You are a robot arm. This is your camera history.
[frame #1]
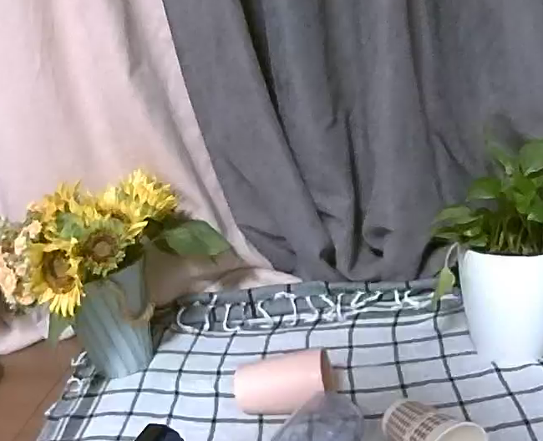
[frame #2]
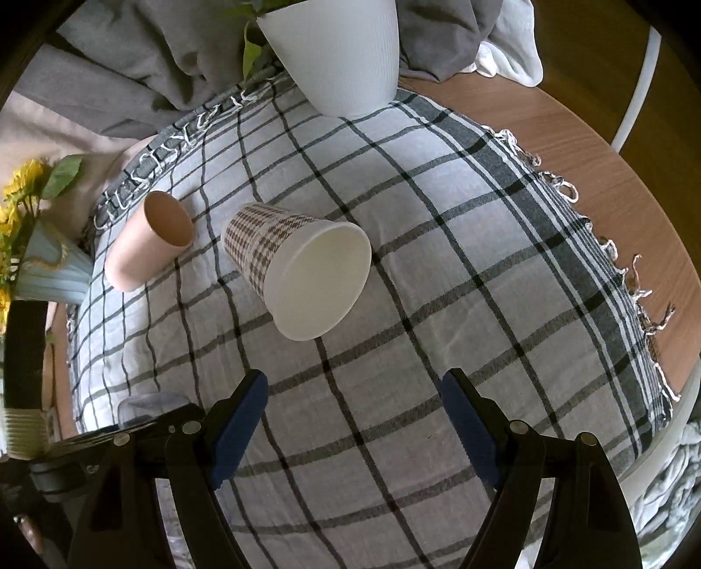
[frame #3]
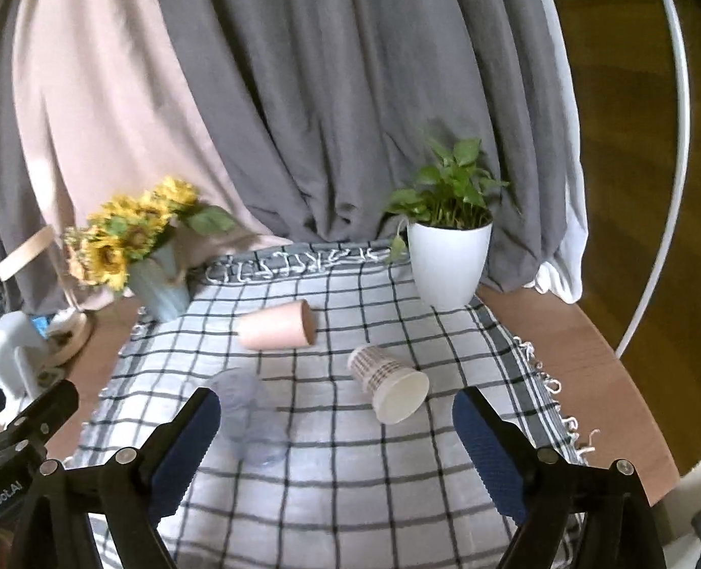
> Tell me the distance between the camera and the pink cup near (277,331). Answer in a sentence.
The z-distance from the camera to the pink cup near (277,331) is 0.438 m.
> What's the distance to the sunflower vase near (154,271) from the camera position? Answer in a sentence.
The camera sees the sunflower vase near (154,271) at a depth of 0.492 m.
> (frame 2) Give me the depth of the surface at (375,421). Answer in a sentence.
The camera sees the surface at (375,421) at a depth of 0.155 m.
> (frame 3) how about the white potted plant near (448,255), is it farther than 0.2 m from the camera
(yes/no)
Yes.
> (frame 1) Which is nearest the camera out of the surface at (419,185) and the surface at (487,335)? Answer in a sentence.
Of the surface at (419,185) and the surface at (487,335), the shallower in depth is the surface at (487,335).
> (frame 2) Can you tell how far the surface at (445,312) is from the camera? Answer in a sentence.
The camera is separated from the surface at (445,312) by 0.166 m.
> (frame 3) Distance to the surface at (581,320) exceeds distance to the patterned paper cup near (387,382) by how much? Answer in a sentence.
The extra depth of the surface at (581,320) over the patterned paper cup near (387,382) is 0.128 m.
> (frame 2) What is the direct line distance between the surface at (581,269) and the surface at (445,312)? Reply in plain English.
Straight-line distance, the surface at (581,269) to the surface at (445,312): 0.118 m.
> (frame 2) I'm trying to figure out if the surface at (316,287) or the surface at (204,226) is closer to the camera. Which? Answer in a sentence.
Of the surface at (316,287) and the surface at (204,226), the one in front from the camera's view is the surface at (316,287).
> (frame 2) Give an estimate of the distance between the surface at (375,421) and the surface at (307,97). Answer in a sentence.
From the surface at (375,421) to the surface at (307,97) it is 0.339 m.
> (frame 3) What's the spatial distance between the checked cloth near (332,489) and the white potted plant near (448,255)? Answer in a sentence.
The distance from the checked cloth near (332,489) to the white potted plant near (448,255) is 0.348 m.
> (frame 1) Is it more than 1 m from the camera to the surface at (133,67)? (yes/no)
No.
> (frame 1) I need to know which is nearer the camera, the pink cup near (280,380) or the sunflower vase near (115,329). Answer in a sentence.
Of the sunflower vase near (115,329) and the pink cup near (280,380), the one nearer the lens is the pink cup.
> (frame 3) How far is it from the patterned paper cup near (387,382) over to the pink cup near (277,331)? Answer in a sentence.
Going straight from the patterned paper cup near (387,382) to the pink cup near (277,331) covers 0.188 m.
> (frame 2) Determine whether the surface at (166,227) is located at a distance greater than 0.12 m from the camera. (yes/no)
Yes.
